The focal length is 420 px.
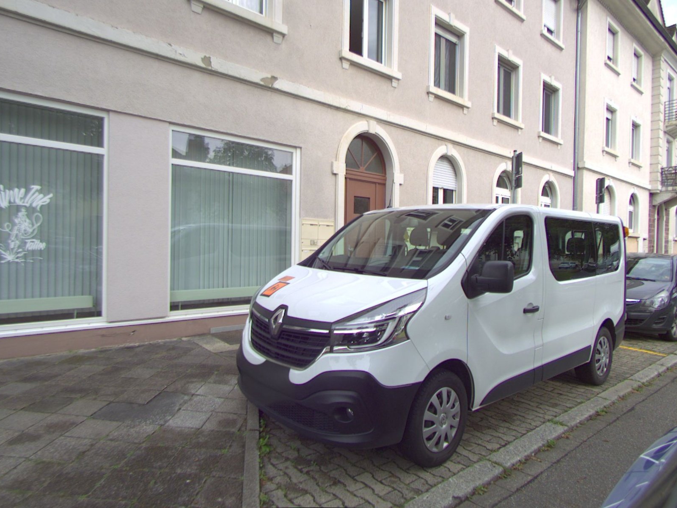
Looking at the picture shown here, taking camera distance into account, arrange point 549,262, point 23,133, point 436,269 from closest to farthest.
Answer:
1. point 436,269
2. point 549,262
3. point 23,133

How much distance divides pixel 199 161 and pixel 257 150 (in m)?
1.29

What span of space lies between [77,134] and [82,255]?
1509mm

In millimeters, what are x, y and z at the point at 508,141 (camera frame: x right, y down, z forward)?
(4670, -2993, 11839)

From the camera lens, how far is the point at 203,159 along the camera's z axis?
6452 millimetres

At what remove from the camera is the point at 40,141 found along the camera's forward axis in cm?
482

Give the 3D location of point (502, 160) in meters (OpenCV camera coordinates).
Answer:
(4.46, -2.46, 11.68)

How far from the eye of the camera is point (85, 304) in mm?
5369

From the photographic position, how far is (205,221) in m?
6.51

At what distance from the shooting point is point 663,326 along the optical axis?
7.39m

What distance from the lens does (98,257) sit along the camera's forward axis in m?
5.50

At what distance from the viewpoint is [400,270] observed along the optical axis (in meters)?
3.15

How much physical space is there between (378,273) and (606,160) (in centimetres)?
1644

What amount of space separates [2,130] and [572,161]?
15.6 m

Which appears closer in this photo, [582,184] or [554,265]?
[554,265]

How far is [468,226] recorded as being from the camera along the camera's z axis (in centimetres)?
340

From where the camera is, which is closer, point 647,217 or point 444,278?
point 444,278

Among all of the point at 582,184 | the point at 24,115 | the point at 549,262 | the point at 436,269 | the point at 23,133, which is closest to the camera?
the point at 436,269

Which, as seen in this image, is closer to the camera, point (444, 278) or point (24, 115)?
point (444, 278)

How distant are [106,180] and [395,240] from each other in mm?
3781

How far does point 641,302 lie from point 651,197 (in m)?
15.8

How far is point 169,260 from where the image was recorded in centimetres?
604

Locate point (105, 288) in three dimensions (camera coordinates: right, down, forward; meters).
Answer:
(-3.02, 0.43, 5.28)
